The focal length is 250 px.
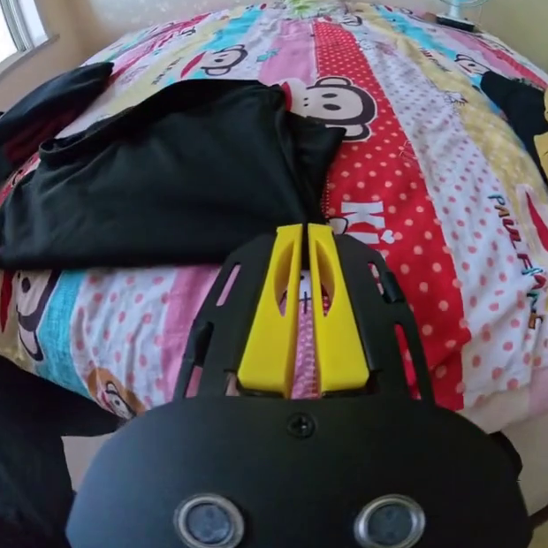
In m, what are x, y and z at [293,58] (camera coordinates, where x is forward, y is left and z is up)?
(0.345, -0.026, 0.394)

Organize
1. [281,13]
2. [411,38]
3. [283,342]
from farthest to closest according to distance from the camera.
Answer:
[281,13], [411,38], [283,342]

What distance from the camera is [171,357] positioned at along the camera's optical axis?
143 millimetres

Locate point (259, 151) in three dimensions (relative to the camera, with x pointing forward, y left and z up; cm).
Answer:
(20.1, 1.5, 10.7)

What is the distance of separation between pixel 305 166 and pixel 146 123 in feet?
0.74

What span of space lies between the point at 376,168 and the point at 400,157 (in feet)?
0.11

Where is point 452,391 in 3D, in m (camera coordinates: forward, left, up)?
(0.117, -0.104, -0.075)

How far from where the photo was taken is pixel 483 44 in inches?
14.86

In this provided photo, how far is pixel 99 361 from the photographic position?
15.3cm

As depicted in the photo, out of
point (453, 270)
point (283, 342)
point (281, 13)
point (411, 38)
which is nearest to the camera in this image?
point (283, 342)

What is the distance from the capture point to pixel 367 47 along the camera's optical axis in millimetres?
332

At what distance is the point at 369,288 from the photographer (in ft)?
0.27

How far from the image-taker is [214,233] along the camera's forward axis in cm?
17.3

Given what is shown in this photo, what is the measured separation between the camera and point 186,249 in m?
0.17

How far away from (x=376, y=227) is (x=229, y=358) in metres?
0.14

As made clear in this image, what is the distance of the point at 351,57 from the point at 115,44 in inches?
52.16

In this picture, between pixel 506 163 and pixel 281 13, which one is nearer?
pixel 506 163

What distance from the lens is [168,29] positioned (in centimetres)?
67.5

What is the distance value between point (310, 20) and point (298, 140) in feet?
2.40

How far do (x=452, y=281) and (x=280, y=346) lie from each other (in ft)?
0.45

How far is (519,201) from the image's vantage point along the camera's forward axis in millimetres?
163

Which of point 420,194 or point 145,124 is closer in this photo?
point 420,194

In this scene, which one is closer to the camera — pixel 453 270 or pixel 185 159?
pixel 453 270
